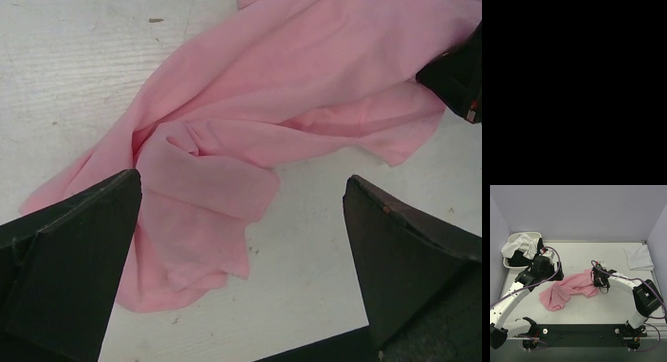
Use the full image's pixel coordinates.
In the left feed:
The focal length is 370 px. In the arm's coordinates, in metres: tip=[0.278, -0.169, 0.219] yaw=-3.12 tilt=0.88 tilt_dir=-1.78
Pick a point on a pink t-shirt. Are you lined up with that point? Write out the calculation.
Pink t-shirt: pixel (312, 67)
Spot straight below the gripper: (194, 149)
Offset right in the picture ≈ 0.104 m
Offset up in the picture ≈ 0.073 m
Picture right, in the arm's axes = (cos(yaw), sin(yaw)) = (cos(-3.12), sin(-3.12)) = (-1.000, -0.022)
Picture up, in the arm's axes = (-sin(yaw), cos(yaw)) = (0.022, -1.000)
Move = offset right × picture right + offset up × picture up = 0.104 × (-1.000, -0.022) + 0.073 × (0.022, -1.000) = (-0.102, -0.075) m
New position = tip + move = (0.278, -0.169) + (-0.102, -0.075) = (0.176, -0.244) m
Distance to move = √((-0.102)² + (-0.075)²) = 0.127 m
Lined up (within 0.02 m)? 0.127 ≥ 0.02, so no
